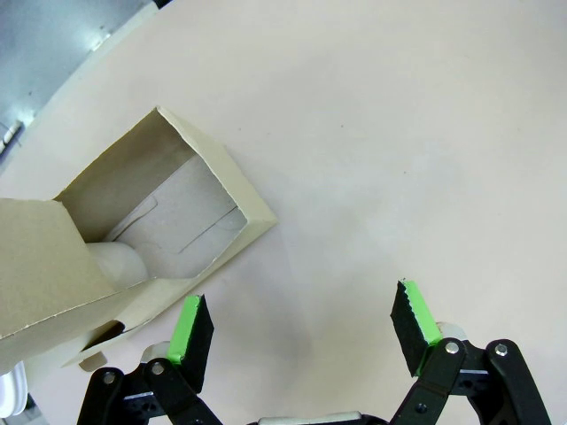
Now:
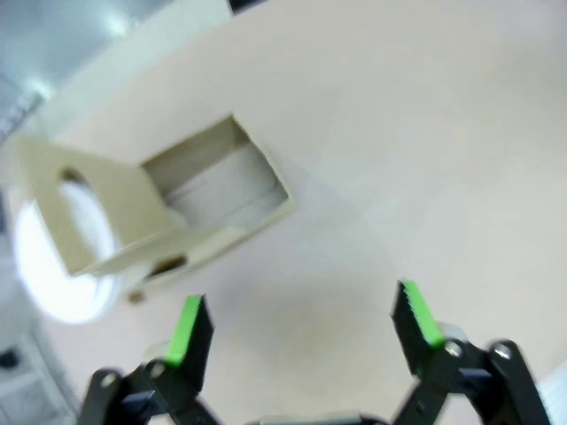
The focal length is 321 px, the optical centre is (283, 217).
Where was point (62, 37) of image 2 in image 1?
[35, 62]
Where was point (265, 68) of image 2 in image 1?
[217, 46]
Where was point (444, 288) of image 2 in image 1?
[483, 305]
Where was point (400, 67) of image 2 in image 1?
[392, 22]
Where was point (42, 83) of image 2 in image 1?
[22, 112]
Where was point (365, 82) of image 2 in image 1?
[349, 45]
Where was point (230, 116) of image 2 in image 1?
[157, 112]
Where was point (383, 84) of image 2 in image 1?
[373, 45]
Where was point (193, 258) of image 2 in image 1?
[133, 319]
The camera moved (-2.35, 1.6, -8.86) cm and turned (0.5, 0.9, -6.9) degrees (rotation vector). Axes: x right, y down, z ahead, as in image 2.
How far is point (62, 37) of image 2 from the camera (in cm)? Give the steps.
Match in image 1: (35, 62)
Lens distortion: too large to triangulate
Estimated depth ≈ 145.9 cm
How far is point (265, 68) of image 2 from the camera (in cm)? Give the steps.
Match in image 1: (217, 46)
Lens distortion: too large to triangulate
Estimated depth ≈ 34.1 cm
